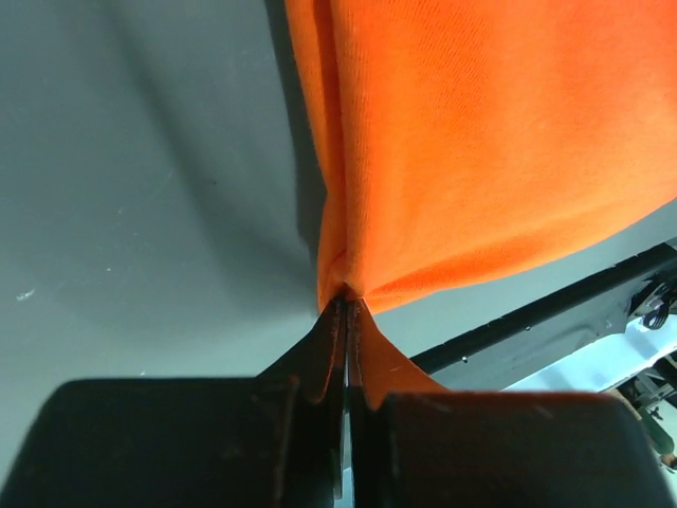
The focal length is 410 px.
between pixel (504,405) and pixel (205,70) which is further from camera
=> pixel (205,70)
Tell which is farther away: pixel (350,300) or pixel (211,220).
=> pixel (350,300)
Can you measure pixel (332,210) to pixel (211,220)?
=> 0.032 m
the depth at pixel (251,241)?
=> 0.113 m
Compute the depth of pixel (451,105) in camera coordinates.
=> 0.104 m
